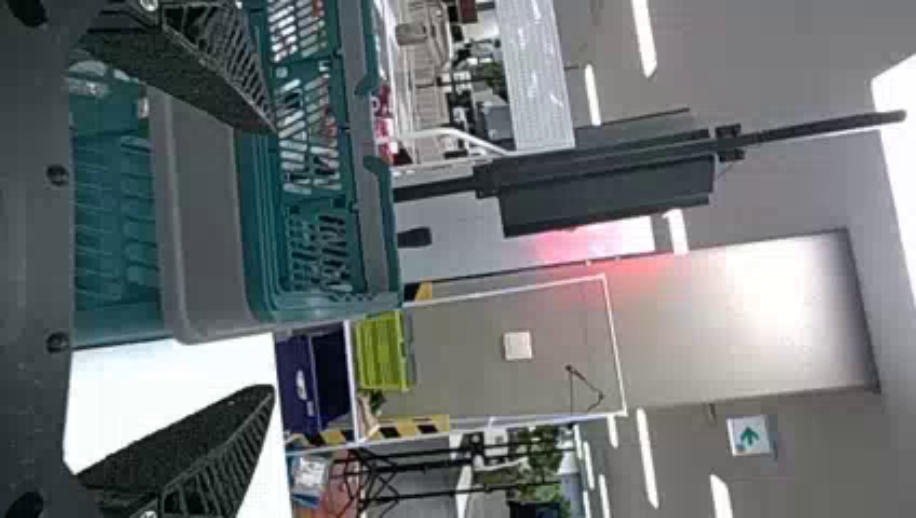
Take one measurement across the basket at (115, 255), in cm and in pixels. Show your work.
Real size ≈ 16.0 cm
Opposite edges: (97, 70), (120, 341)
Size in the image = √((120 − 97)² + (341 − 70)²) = 272 px
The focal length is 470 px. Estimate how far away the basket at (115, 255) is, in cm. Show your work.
Depth = focal length × real size ÷ size in the image = 470 × 16.0 ÷ 272 = 27.6 cm
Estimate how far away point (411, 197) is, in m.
1.561
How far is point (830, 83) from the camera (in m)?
2.145
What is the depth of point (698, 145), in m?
1.457
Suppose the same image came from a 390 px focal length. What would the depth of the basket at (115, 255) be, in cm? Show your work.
Depth = focal length × real size ÷ size in the image = 390 × 16.0 ÷ 272 = 22.9 cm
